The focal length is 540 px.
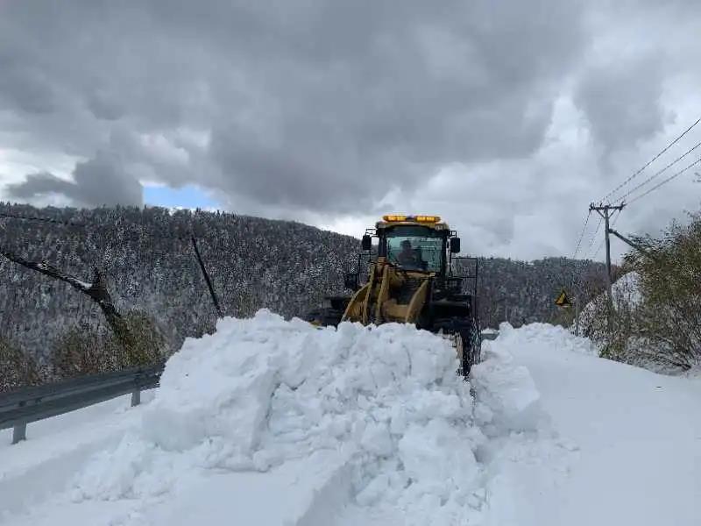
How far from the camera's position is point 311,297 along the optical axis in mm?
52875

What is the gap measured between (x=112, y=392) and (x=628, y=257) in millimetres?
15126

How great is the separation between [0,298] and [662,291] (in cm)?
7710

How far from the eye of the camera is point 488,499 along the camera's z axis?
506cm

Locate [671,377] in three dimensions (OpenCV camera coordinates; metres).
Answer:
(8.00, 2.85, 13.33)

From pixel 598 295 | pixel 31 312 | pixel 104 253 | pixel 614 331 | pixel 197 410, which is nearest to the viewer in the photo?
pixel 197 410

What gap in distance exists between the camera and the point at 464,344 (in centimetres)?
946

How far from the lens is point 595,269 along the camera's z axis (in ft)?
198

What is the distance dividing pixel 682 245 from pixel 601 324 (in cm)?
1200

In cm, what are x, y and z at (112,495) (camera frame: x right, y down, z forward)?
(-205, 200, 461)

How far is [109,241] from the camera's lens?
207 ft

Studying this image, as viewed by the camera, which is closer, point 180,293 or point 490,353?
point 490,353

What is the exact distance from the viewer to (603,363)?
50.1 ft

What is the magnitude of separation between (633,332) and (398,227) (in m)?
9.63

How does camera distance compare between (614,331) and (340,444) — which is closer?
(340,444)

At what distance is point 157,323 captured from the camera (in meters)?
17.2

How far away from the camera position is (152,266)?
5853cm

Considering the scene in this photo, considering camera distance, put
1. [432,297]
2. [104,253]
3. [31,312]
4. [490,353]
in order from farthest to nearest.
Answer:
[31,312] > [104,253] > [490,353] > [432,297]

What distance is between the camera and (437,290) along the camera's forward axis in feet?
39.0

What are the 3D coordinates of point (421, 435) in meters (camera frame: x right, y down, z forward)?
(0.75, 1.84, 5.71)

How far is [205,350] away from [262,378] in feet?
4.84

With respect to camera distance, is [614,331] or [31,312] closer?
[614,331]

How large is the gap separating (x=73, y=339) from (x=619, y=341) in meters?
17.9
